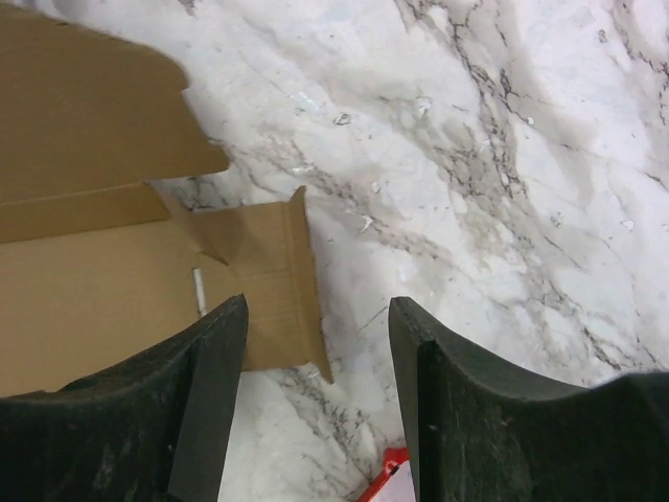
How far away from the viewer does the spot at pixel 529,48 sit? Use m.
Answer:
0.228 meters
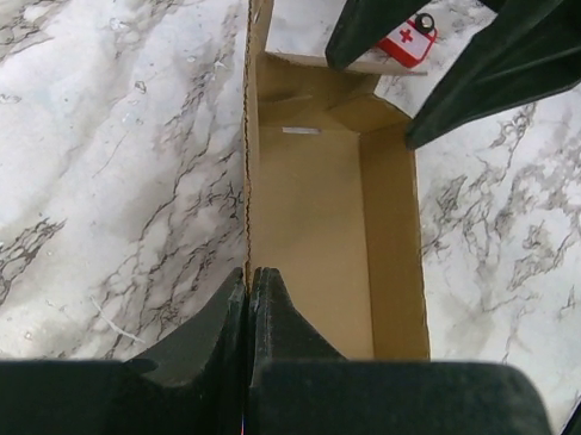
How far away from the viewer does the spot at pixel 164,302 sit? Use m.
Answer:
0.291 meters
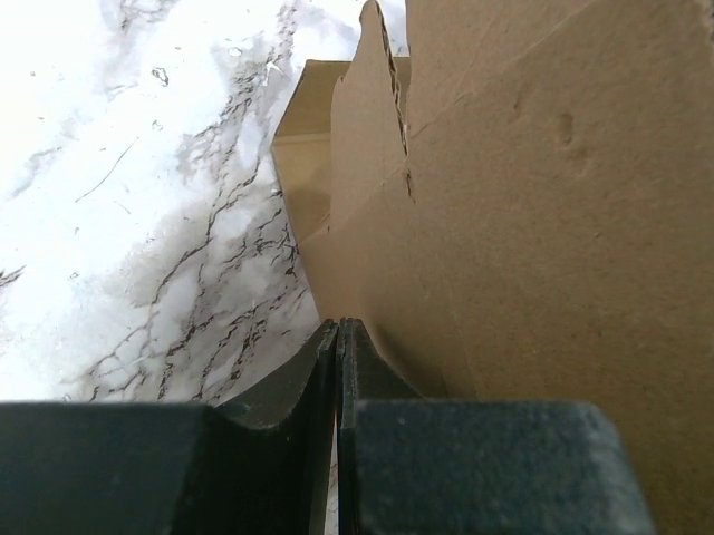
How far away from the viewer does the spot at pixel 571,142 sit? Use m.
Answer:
0.066 meters
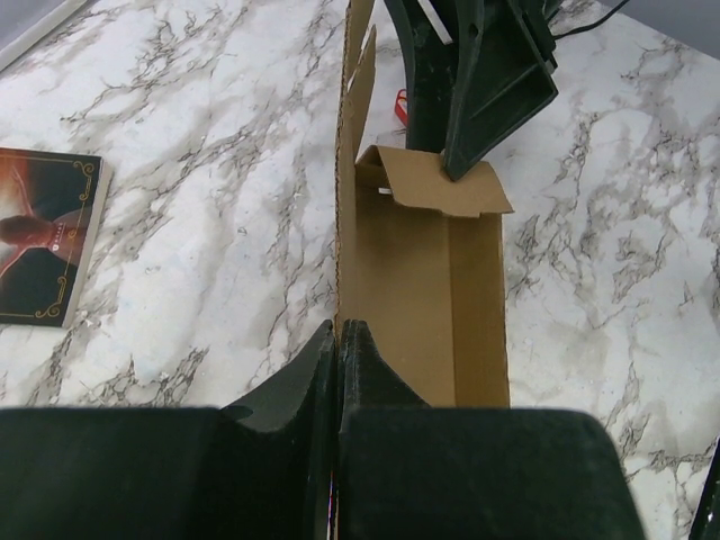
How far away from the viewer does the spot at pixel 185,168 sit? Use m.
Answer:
0.395 meters
